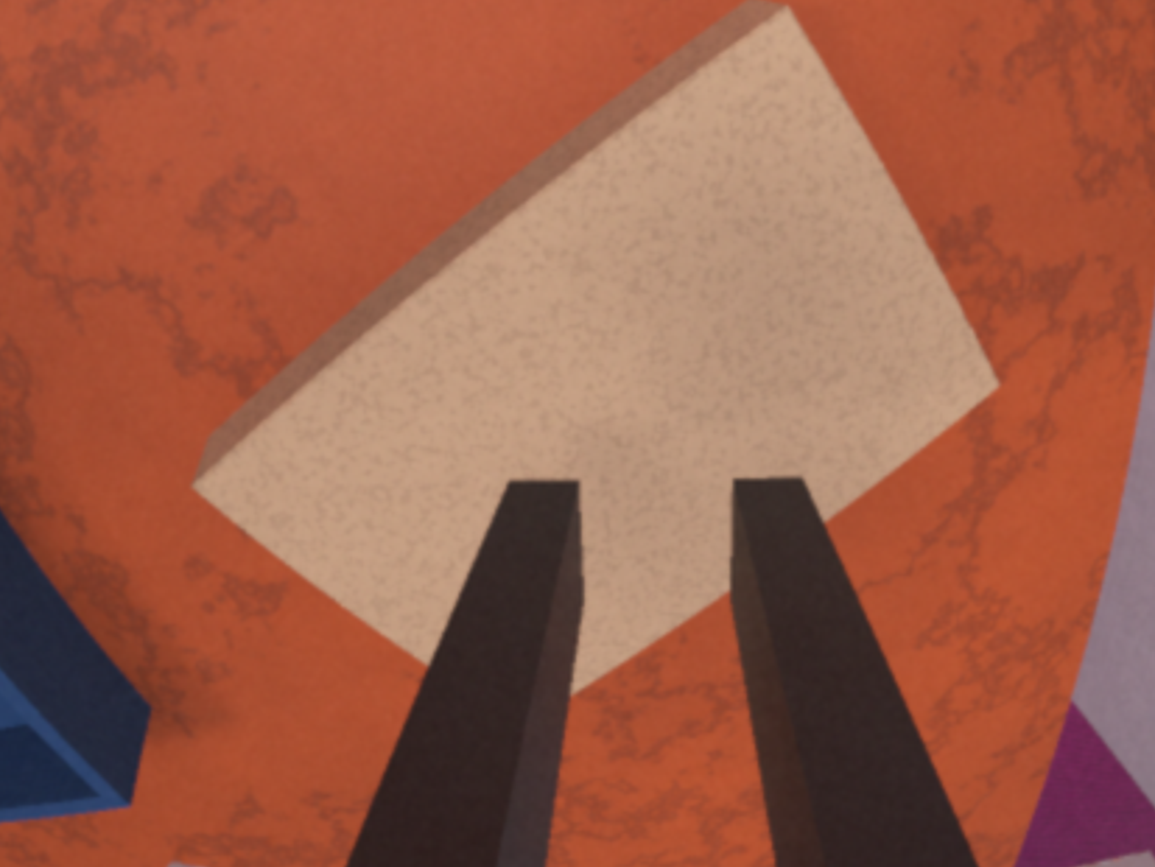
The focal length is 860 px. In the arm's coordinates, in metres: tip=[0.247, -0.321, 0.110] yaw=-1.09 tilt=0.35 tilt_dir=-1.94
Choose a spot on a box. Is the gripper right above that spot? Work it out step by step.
Box: pixel (619, 353)
Going straight down, the gripper lands at: (597, 387)
Offset right in the image ≈ 0.005 m
Offset up in the image ≈ 0.007 m
Image right, in the arm's axes = (cos(yaw), sin(yaw)) = (cos(-1.09), sin(-1.09)) = (0.462, -0.887)
Image up, in the arm's axes = (-sin(yaw), cos(yaw)) = (0.887, 0.462)
Move = offset right × image right + offset up × image up = 0.005 × (0.462, -0.887) + 0.007 × (0.887, 0.462) = (0.009, -0.001) m
New position = tip + move = (0.247, -0.321) + (0.009, -0.001) = (0.256, -0.322) m
Distance to move = √(0.009² + (-0.001)²) = 0.009 m
Lined up (within 0.02 m)? 0.009 < 0.02, so yes
